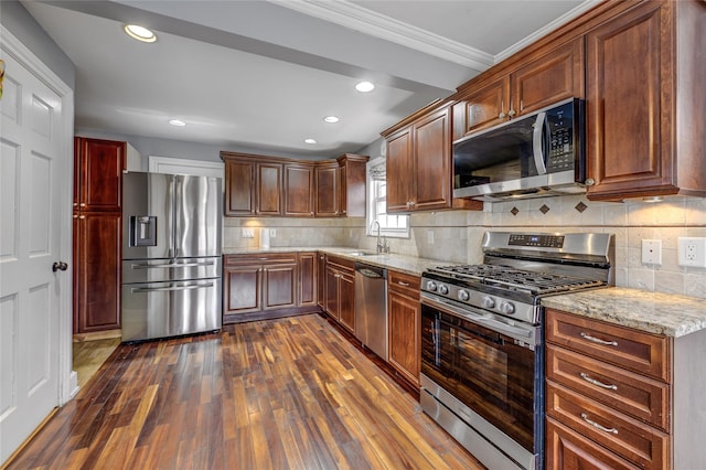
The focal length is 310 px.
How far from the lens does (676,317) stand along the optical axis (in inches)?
43.5

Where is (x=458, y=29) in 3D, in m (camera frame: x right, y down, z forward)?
(0.64, -1.25, 1.89)

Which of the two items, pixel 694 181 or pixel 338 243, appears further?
pixel 338 243

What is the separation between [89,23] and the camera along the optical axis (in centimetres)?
182

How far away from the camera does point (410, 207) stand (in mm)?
2770

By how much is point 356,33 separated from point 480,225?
1.64 meters

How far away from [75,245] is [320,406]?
3034mm

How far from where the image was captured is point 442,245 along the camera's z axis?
2.95m

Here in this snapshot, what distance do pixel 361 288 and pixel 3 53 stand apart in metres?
2.74

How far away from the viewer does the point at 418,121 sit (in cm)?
267

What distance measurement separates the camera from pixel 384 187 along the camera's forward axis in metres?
4.21

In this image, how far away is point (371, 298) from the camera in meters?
2.84

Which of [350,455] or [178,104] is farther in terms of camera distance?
[178,104]

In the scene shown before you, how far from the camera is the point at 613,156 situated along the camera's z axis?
56.0 inches

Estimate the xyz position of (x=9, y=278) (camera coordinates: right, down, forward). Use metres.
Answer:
(-1.76, 0.22, 1.59)

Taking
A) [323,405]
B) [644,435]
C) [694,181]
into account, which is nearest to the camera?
[644,435]

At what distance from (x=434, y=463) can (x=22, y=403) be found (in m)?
2.25

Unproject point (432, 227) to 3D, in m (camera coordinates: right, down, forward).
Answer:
(0.80, -0.07, 3.10)

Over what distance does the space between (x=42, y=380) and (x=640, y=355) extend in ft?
10.0

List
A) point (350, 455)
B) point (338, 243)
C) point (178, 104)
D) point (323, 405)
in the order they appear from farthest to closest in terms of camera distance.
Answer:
point (338, 243)
point (178, 104)
point (323, 405)
point (350, 455)

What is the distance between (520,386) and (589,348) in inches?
14.5

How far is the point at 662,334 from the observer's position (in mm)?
1023

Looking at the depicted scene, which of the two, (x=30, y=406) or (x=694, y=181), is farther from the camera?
(x=30, y=406)
